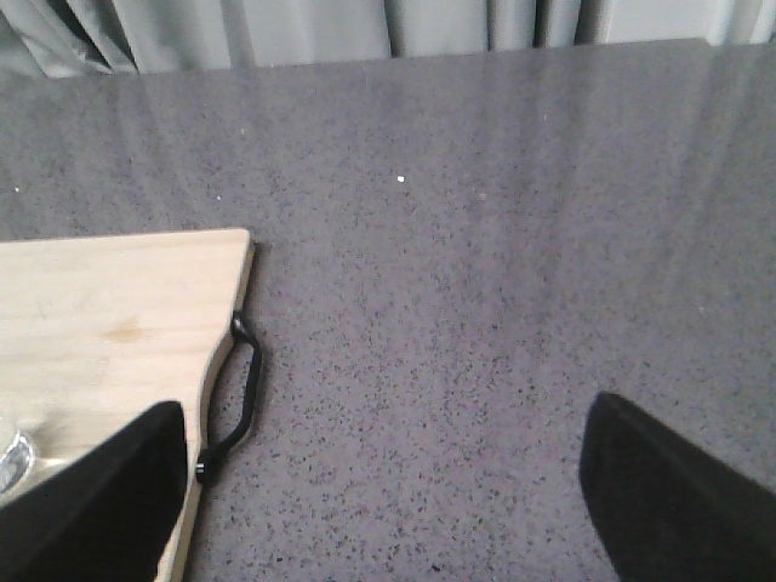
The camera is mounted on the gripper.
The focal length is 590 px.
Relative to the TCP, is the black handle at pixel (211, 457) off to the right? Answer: no
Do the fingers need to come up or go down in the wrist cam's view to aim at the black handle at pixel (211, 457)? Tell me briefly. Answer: Direction: down.
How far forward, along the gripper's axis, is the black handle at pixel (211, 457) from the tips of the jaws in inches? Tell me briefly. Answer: 6.3 inches from the fingertips.
